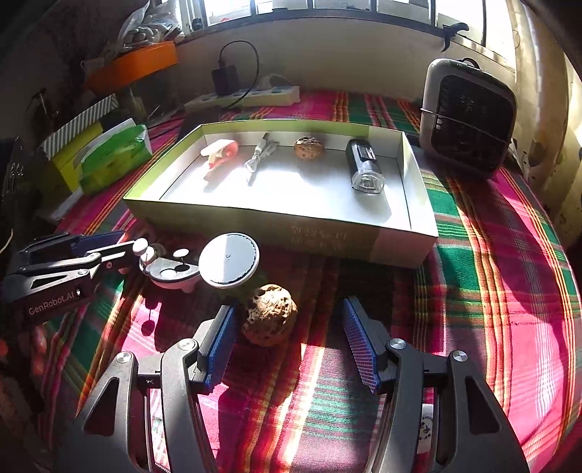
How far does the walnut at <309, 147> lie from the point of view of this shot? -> 20.1 cm.
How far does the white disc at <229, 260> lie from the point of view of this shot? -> 11.5 cm.
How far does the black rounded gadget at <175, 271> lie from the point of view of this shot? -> 12.4 cm.
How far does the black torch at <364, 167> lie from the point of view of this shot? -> 17.4 cm.
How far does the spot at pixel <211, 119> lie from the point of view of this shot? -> 32.5 cm.
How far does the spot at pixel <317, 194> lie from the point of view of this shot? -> 18.8 cm.
